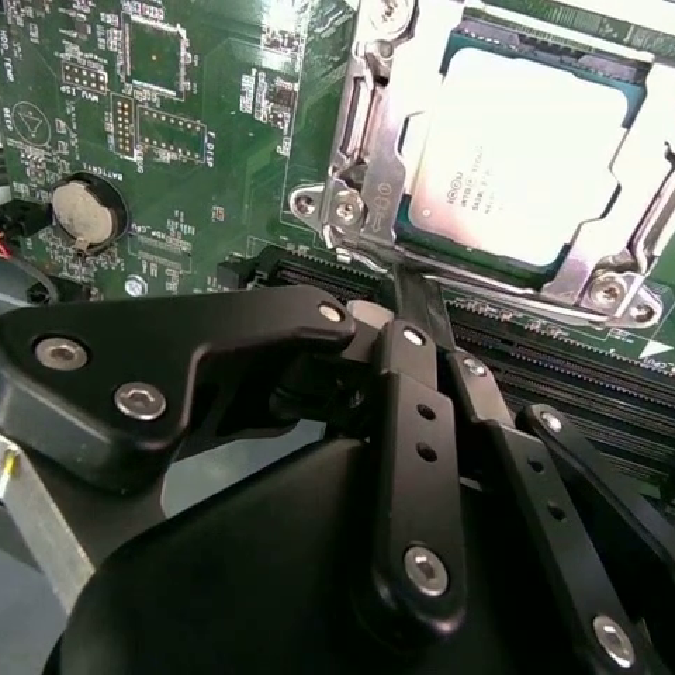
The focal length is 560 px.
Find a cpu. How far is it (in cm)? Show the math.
Pixel: (518, 156)
Edges: (429, 127), (614, 193)
Apparent size = sqrt((614 - 429)^2 + (193 - 127)^2) = 196 px
Real size: about 4.5 cm
Depth = focal length * real size / apparent size = 560 * 4.5 / 196 = 12.9 cm
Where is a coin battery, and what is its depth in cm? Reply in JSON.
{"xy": [87, 213], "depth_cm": 16.5}
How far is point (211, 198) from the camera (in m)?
0.159
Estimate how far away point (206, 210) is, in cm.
16.1
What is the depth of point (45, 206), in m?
0.174
